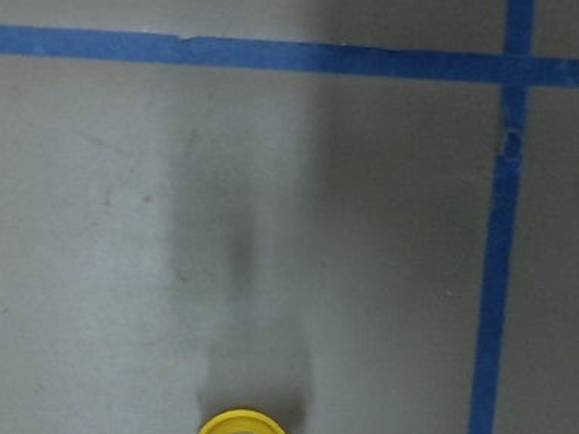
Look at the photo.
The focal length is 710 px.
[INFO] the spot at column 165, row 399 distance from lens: 10.8 in
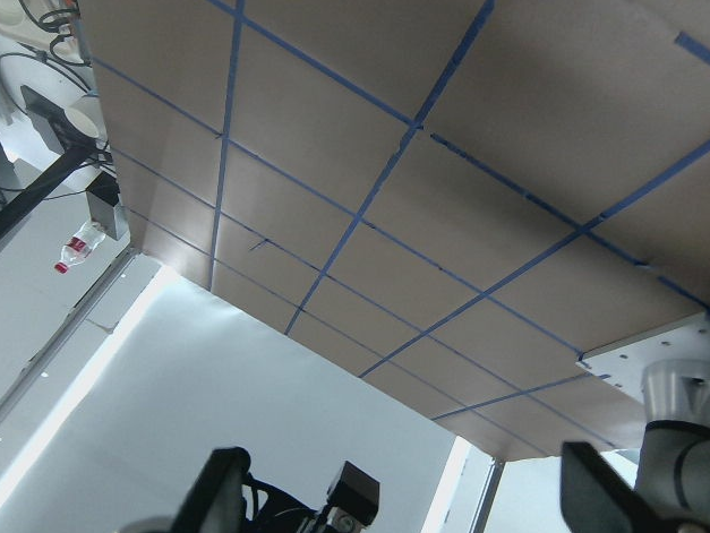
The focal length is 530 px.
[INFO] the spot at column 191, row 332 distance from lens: 95.7 in
